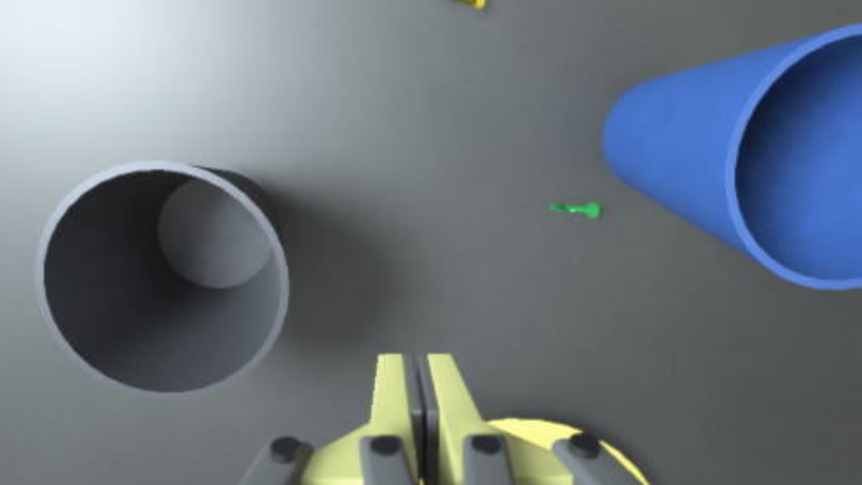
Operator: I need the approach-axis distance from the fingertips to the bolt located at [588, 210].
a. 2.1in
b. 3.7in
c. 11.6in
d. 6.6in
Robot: d
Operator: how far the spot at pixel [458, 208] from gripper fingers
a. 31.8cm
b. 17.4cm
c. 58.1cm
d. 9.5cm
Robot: b
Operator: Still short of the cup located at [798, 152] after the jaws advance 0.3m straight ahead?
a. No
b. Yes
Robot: a
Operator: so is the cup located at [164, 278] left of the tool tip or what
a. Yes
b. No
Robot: a
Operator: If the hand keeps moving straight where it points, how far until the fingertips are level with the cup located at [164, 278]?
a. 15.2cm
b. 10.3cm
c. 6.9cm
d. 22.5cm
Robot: a
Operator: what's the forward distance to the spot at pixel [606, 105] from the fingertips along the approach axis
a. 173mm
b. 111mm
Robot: a
